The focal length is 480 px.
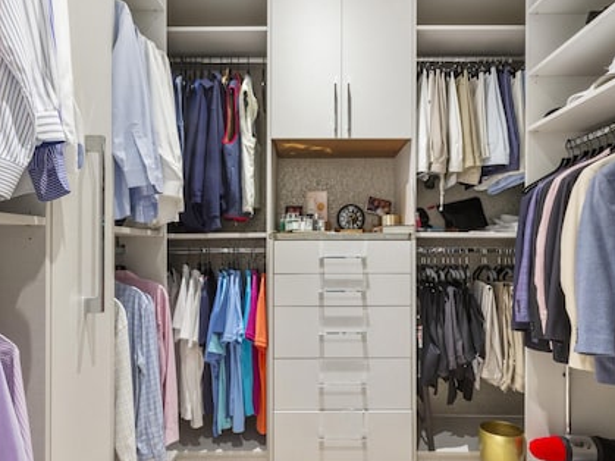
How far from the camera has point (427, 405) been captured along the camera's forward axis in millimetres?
2330

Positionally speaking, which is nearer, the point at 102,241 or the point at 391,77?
the point at 102,241

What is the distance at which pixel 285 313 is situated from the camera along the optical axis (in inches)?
87.5

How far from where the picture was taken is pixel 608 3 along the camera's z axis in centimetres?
221

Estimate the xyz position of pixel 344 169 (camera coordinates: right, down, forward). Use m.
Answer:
(0.21, -0.34, 2.79)

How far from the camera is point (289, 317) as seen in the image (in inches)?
87.5

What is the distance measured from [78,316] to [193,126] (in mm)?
1324

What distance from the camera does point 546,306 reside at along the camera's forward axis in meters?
1.77

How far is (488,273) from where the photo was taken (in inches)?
105

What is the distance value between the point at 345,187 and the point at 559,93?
114 cm

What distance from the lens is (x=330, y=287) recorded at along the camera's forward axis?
2.23 metres

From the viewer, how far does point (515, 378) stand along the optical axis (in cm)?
227

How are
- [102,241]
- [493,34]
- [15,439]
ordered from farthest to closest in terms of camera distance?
[493,34]
[102,241]
[15,439]

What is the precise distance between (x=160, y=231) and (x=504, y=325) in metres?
1.67

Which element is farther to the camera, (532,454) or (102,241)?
(532,454)

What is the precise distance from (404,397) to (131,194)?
1.47 metres

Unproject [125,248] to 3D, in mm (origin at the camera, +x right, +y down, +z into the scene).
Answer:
(-819, 85, 2170)

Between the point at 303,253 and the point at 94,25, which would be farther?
the point at 303,253

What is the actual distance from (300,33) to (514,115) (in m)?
1.12

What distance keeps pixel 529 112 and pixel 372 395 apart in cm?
150

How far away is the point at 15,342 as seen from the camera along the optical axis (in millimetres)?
1054

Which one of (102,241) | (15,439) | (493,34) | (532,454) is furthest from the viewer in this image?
(493,34)

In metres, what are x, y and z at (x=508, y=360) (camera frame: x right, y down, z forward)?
(0.96, 0.62, 2.29)
